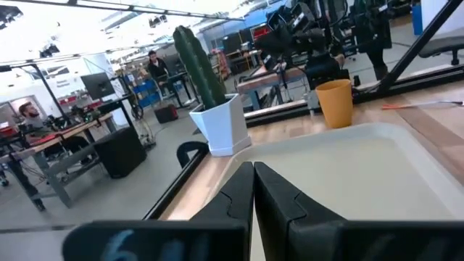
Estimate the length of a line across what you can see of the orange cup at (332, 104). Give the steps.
True size ≈ 6.7 cm
Edges: (322, 107), (351, 100)
Apparent size = sqrt((351 - 322)^2 + (107 - 100)^2) = 30 px
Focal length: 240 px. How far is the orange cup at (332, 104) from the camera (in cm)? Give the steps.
Distance from the camera = focal length * true size / apparent size = 240 * 6.7 / 30 = 53.6 cm
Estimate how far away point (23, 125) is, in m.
3.055
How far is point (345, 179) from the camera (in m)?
0.387
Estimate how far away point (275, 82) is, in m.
1.731
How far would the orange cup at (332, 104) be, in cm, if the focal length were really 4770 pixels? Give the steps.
Distance from the camera = focal length * true size / apparent size = 4770 * 6.7 / 30 = 1065.3 cm
